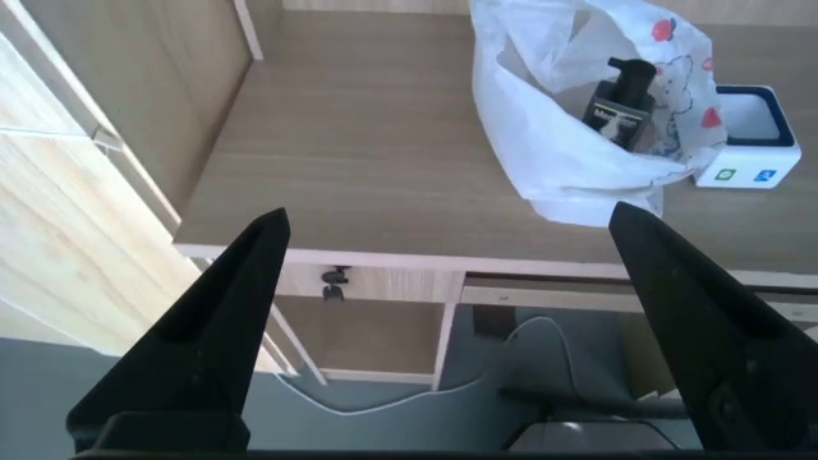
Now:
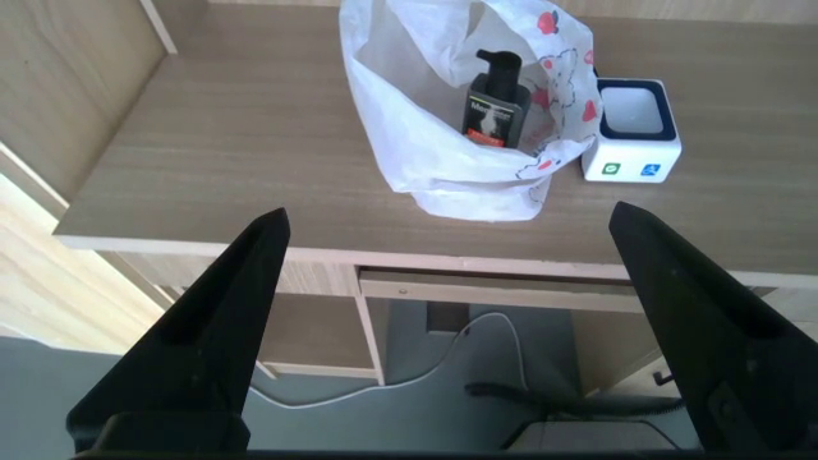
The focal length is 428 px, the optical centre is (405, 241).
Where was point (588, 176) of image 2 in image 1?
[700, 183]
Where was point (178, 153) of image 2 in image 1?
[283, 161]
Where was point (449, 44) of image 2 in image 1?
[549, 50]
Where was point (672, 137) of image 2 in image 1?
[791, 143]
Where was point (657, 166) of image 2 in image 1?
[772, 172]
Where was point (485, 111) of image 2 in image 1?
[608, 119]
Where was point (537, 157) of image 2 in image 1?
[685, 164]
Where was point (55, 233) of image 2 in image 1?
[175, 241]
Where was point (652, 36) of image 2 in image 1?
[731, 41]
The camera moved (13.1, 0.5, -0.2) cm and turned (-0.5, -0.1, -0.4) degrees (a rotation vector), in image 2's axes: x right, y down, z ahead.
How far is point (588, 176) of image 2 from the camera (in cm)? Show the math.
Match in image 1: (700, 183)
Lens distortion: small
Corrected for the turn = (700, 183) rotated by (0.5, 0.1, 0.4) degrees = (702, 181)
Parallax in x = 702 - 588 = 114 px
Pixels from centre = 702 - 405 = 297 px
Depth = (focal length · move right - pixels from centre · move ahead) / parallax = (428 · 13.1 - 297 · (-0.2)) / 114 = (5606.8 - (-59.4)) / 114 = 5666.2 / 114 = 49.7 cm
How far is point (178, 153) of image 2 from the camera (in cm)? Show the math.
Match in image 1: (283, 161)
Lens distortion: small
Corrected for the turn = (283, 161) rotated by (0.5, 0.1, 0.4) degrees = (284, 156)
Parallax in x = 284 - 178 = 106 px
Pixels from centre = 284 - 405 = -121 px
Depth = (focal length · move right - pixels from centre · move ahead) / parallax = (428 · 13.1 - (-121) · (-0.2)) / 106 = (5606.8 - 24.2) / 106 = 5582.6 / 106 = 52.7 cm
